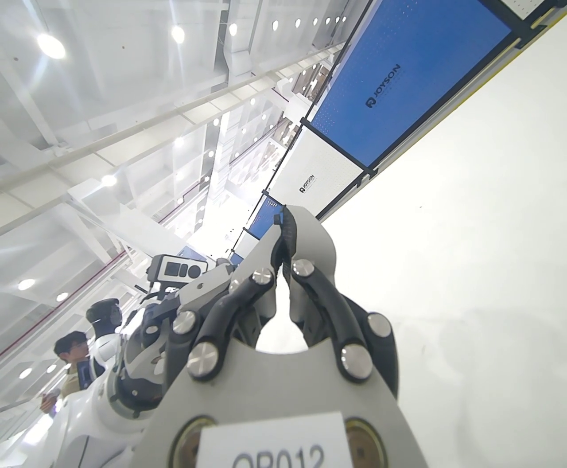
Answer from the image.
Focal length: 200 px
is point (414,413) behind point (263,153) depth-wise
No

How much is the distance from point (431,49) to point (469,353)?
2.00 m

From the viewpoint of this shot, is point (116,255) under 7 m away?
Yes

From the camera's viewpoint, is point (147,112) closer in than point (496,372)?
No

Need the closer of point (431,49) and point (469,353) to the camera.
Point (469,353)

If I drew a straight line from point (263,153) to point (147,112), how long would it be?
2.93 m

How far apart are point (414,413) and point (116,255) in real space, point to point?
5.90 m

